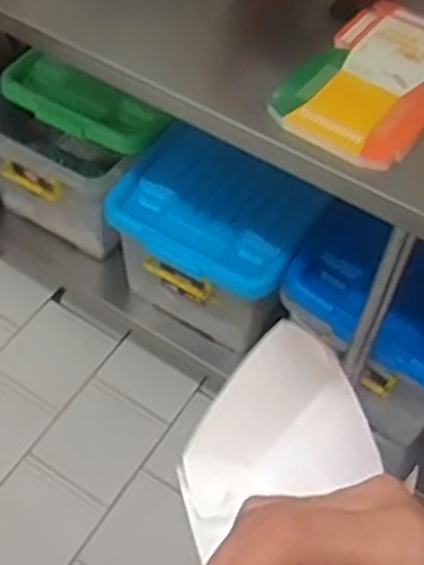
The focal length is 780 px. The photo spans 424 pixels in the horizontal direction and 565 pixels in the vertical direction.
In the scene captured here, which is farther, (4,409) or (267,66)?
(4,409)

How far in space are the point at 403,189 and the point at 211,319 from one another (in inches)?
28.29

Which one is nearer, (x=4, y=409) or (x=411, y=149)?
(x=411, y=149)

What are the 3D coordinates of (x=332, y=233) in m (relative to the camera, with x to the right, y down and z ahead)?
(0.205, -0.085, 1.313)

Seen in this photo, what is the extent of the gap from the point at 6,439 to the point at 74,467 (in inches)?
5.74

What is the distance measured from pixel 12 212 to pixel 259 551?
5.087ft

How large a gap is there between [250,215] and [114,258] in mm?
355

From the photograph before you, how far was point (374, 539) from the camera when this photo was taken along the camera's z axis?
24.5cm

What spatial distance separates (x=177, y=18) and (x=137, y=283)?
1.847ft

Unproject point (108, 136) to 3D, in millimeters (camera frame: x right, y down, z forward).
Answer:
(-199, -281, 1474)

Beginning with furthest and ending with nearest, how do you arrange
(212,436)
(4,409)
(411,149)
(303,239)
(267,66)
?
(4,409) > (303,239) > (267,66) > (411,149) > (212,436)

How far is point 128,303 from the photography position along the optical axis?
158.5cm

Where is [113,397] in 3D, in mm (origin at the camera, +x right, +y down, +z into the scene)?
(-206, 236, 1659)

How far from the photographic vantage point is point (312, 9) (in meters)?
1.14

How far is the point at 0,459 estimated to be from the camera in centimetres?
157.3

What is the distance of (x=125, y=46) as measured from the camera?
3.989 ft

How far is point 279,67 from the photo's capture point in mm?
1136

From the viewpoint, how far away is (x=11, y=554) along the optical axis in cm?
147.1

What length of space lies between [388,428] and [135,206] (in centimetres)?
61.1

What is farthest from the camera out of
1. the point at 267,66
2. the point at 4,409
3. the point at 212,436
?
the point at 4,409

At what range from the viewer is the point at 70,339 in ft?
5.66

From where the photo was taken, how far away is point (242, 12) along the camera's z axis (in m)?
1.19

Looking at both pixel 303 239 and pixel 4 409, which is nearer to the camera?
pixel 303 239
